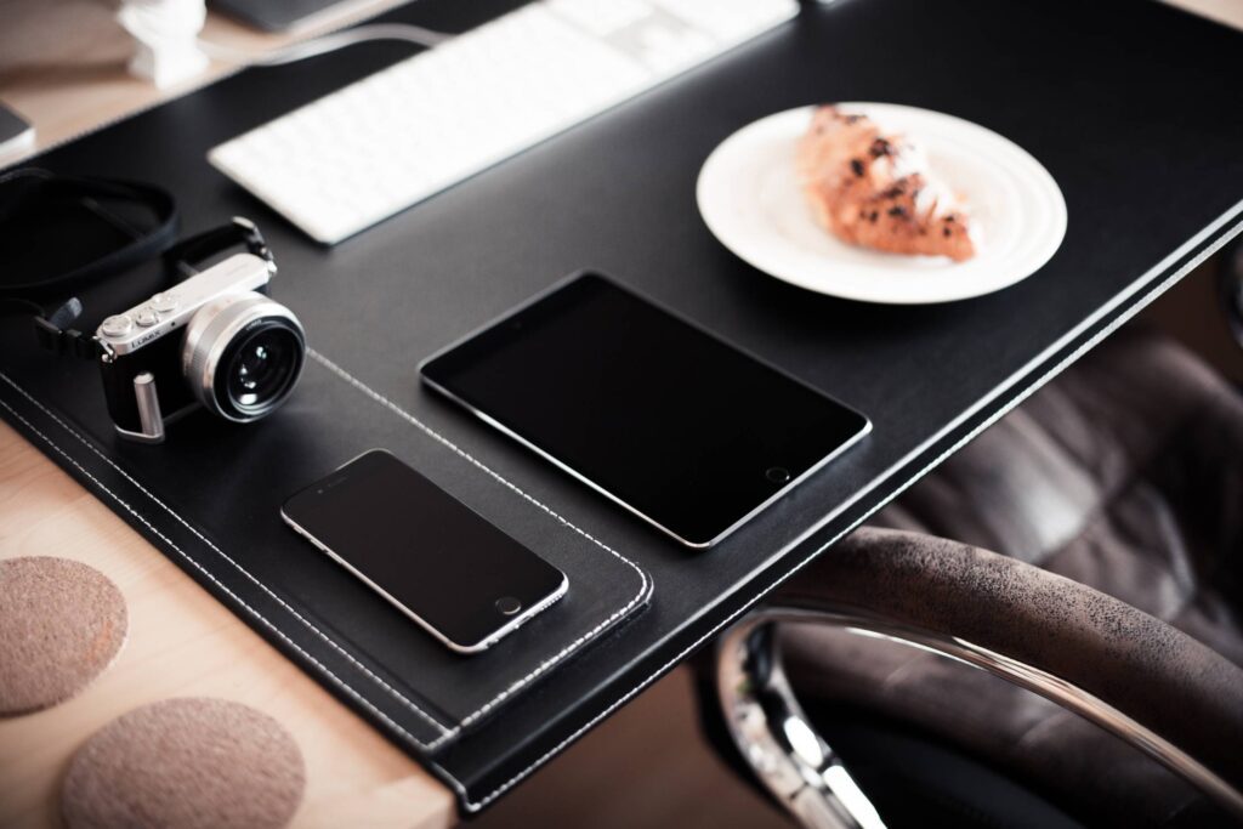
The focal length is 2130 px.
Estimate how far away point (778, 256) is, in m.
1.205
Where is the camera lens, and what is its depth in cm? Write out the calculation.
Pixel: (244, 356)
Endpoints: (213, 410), (273, 301)
Span in pixels = sqrt((273 - 213)^2 + (410 - 301)^2) = 124 px
True span ≈ 6.4 cm
Distance = focal length * true span / span in pixels = 2130 * 6.4 / 124 = 109.9 cm
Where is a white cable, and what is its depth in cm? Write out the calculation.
Pixel: (328, 44)
Endpoints: (211, 56), (453, 37)
Span in pixels = sqrt((453 - 211)^2 + (56 - 37)^2) = 243 px
True span ≈ 16.3 cm
Distance = focal length * true span / span in pixels = 2130 * 16.3 / 243 = 142.9 cm
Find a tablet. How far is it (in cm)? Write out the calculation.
Pixel: (646, 408)
Endpoints: (453, 345), (822, 464)
Span in pixels = sqrt((822 - 453)^2 + (464 - 345)^2) = 388 px
True span ≈ 20.6 cm
Distance = focal length * true span / span in pixels = 2130 * 20.6 / 388 = 113.1 cm
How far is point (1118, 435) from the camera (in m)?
1.444
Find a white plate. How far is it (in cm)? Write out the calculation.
Pixel: (856, 272)
Endpoints: (699, 200), (1065, 220)
Span in pixels = sqrt((1065 - 699)^2 + (220 - 200)^2) = 367 px
True span ≈ 21.4 cm
Distance = focal length * true span / span in pixels = 2130 * 21.4 / 367 = 124.2 cm
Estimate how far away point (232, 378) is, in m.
1.085
